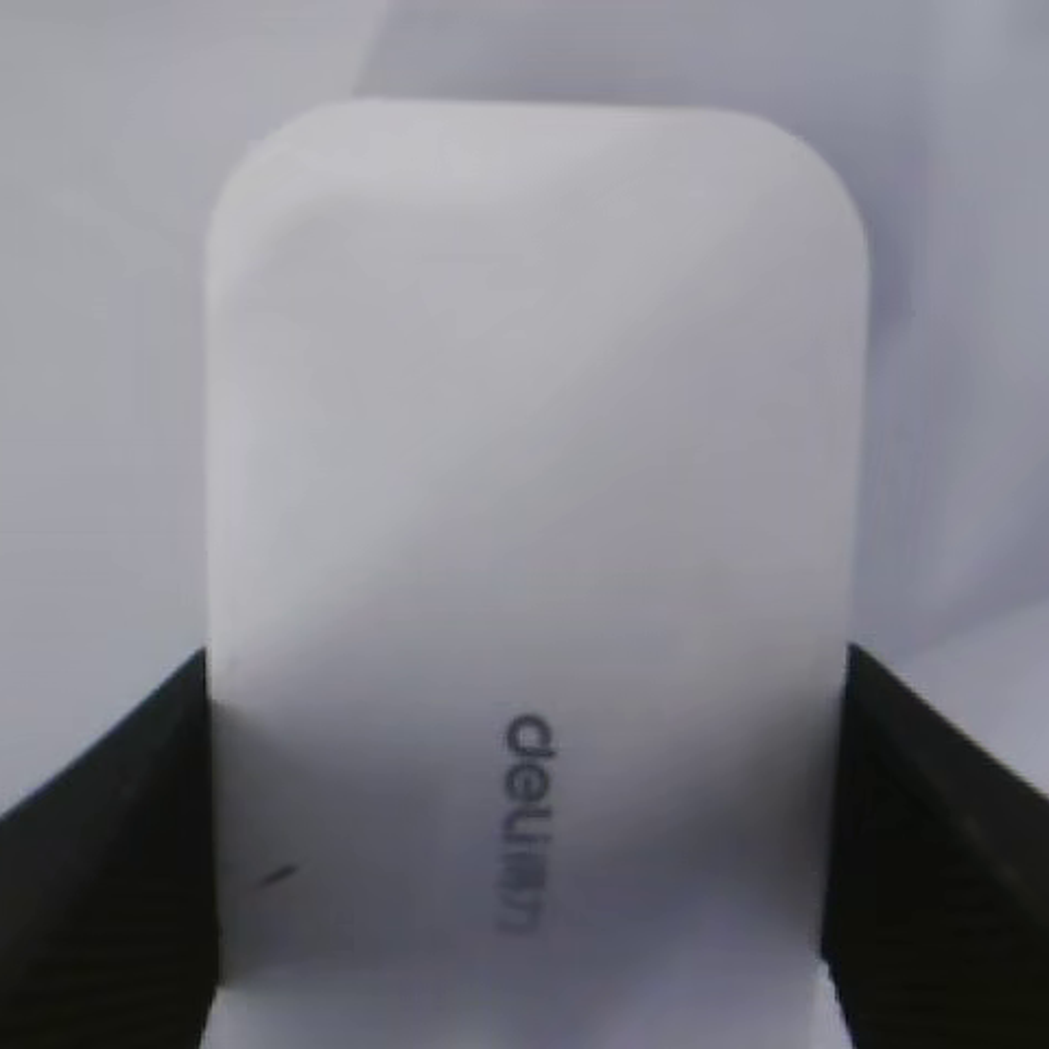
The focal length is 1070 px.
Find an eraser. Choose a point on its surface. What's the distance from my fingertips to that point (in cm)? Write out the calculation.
Where the fingertips would meet: pixel (521, 709), depth: about 12.1 cm
Eraser: pixel (527, 547), depth: about 9.6 cm
Forward = object depth - fingertip depth = 9.6 - 12.1 = -2.5 cm
Right of the fingertips: about 0.1 cm
Down from the fingertips: about -2.0 cm
Distance = sqrt(forward^2 + right^2 + down^2) = sqrt((-2.5)^2 + 0.1^2 + (-2.0)^2) = 3.2 cm
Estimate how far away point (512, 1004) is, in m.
0.105
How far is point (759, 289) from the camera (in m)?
0.093
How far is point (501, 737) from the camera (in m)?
0.100
